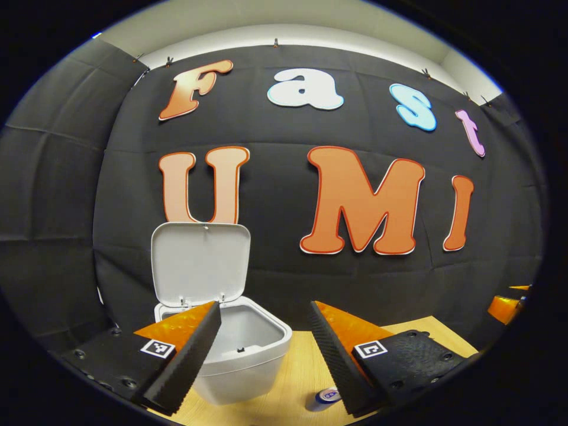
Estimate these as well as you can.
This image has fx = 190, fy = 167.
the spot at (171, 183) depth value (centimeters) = 54.4
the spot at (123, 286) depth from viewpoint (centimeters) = 48.9
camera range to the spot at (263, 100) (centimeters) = 51.5
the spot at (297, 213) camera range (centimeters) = 49.9
